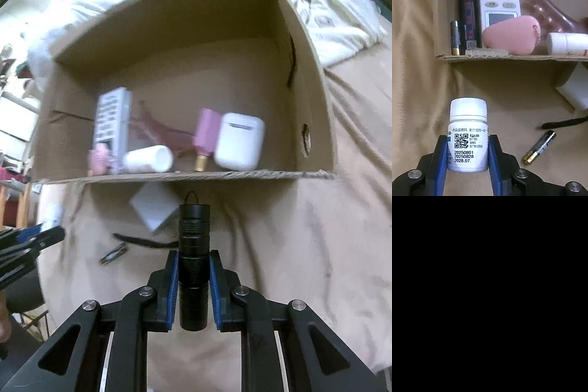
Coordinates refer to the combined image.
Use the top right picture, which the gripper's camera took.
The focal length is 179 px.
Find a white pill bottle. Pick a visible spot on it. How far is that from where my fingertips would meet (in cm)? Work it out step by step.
Where the fingertips would meet: at (467, 139), depth ≈ 13.1 cm
White pill bottle: at (468, 136), depth ≈ 10.5 cm
Ahead = object depth − fingertip depth = 10.5 − 13.1 = -2.6 cm
Right of the fingertips ≈ 0.0 cm
Down from the fingertips ≈ -0.9 cm
Straight-line distance = √(ahead² + right² + down²) = √((-2.6)² + 0.0² + (-0.9)²) = 2.8 cm
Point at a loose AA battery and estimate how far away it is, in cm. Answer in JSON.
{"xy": [539, 147], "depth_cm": 16.5}
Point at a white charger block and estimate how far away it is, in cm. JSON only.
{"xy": [578, 86], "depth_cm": 16.6}
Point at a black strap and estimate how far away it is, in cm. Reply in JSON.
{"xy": [580, 119], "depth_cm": 17.7}
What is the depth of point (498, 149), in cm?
10.3
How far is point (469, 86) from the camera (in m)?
0.179
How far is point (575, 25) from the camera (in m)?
0.185
